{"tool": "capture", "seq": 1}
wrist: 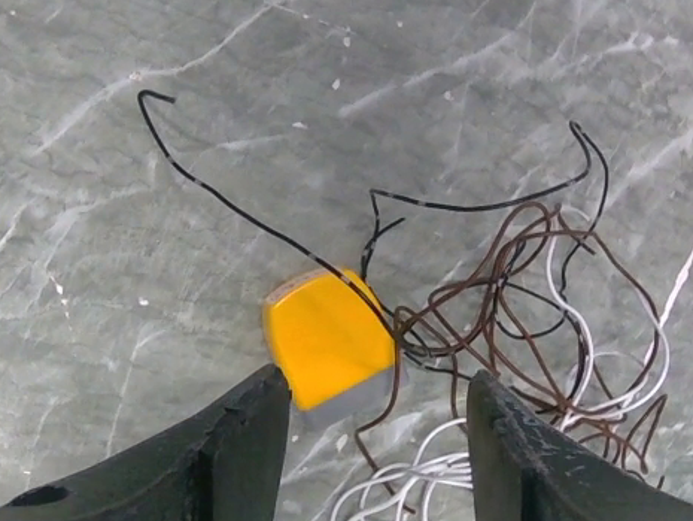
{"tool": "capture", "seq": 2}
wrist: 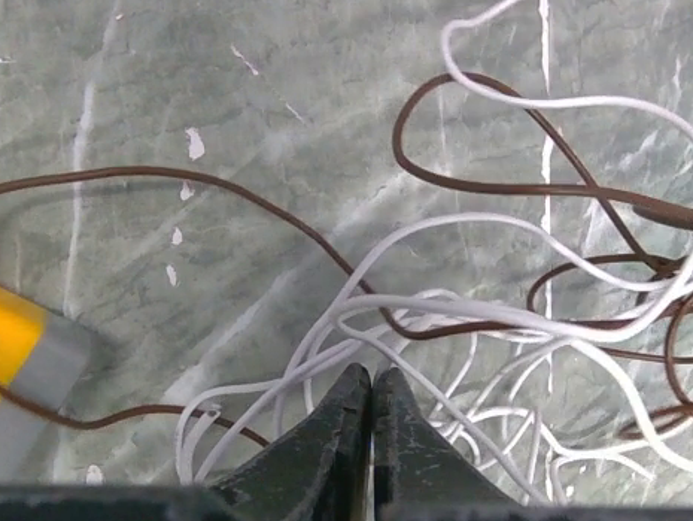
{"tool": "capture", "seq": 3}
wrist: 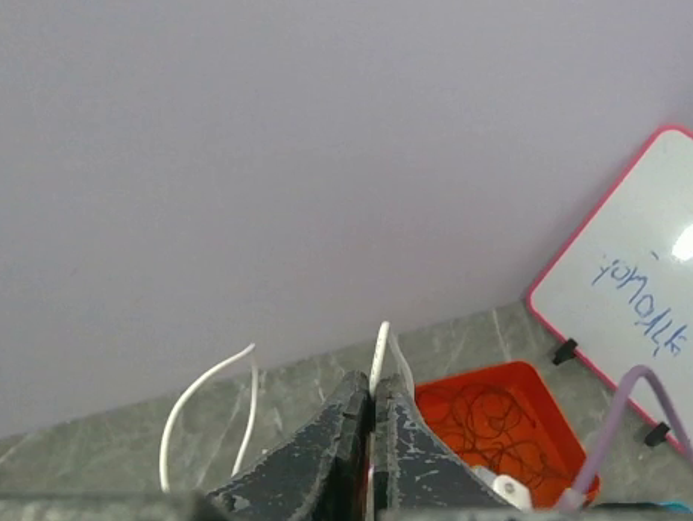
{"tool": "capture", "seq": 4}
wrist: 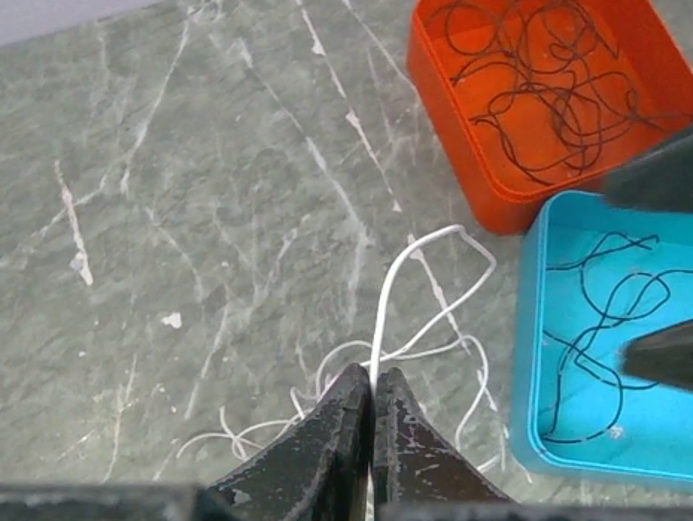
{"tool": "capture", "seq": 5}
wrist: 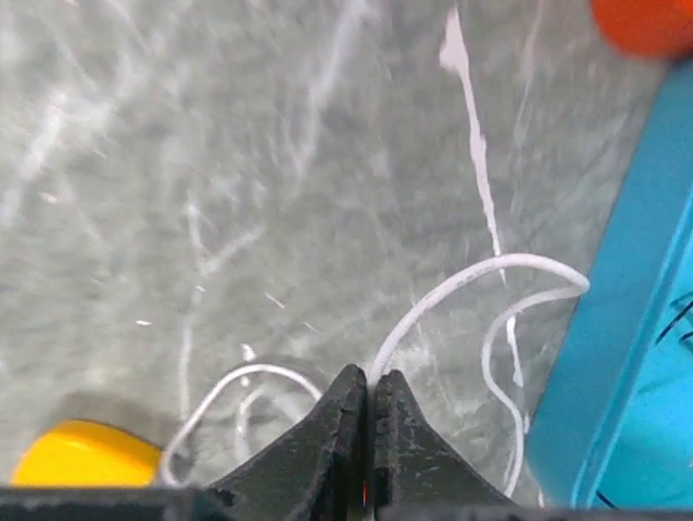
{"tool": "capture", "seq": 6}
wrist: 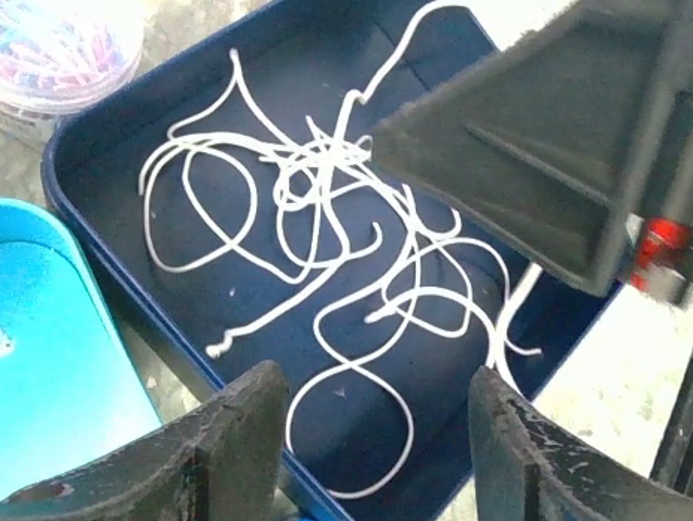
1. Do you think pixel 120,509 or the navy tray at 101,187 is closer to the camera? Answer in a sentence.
That's pixel 120,509.
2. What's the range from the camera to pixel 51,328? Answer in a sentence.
That's 24.5 centimetres.
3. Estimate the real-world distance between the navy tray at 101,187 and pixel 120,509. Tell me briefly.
Somewhere around 21.3 centimetres.
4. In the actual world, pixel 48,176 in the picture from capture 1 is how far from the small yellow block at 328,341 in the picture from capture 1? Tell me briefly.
About 10.6 centimetres, straight-line.
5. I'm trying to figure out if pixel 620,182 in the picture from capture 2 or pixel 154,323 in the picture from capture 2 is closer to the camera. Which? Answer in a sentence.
I'd say pixel 154,323 in the picture from capture 2.
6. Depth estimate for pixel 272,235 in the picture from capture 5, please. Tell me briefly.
About 24.3 centimetres.
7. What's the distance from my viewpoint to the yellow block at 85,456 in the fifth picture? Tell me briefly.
22.5 centimetres from the camera.
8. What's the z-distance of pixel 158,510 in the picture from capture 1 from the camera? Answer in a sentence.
It's 7.1 centimetres away.
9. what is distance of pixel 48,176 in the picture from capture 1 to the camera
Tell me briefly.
21.8 centimetres from the camera.
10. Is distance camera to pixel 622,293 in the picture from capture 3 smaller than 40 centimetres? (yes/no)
No
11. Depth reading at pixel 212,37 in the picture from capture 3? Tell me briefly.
Around 52.8 centimetres.
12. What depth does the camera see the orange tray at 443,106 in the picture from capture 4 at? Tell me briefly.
Somewhere near 47.9 centimetres.
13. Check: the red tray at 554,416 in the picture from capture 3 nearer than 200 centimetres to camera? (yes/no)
Yes
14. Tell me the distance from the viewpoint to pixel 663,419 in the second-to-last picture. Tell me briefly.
Estimated at 24.9 centimetres.
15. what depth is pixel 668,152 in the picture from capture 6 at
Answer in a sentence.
It's 13.1 centimetres away.
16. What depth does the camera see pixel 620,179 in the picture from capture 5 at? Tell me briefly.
Roughly 24.4 centimetres from the viewpoint.
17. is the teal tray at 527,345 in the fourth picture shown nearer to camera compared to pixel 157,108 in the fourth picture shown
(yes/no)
Yes
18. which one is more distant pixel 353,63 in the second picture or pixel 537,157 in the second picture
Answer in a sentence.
I think pixel 537,157 in the second picture.
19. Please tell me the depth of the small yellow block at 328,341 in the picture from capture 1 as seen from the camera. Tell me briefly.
23.0 centimetres from the camera.
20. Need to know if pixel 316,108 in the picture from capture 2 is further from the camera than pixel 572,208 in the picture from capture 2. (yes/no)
No
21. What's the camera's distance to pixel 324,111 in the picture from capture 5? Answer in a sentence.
The depth is 24.0 centimetres.
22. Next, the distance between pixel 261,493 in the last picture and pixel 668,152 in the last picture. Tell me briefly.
About 10.8 centimetres apart.
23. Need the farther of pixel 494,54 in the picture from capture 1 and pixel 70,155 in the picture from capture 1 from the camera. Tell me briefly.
Pixel 494,54 in the picture from capture 1.
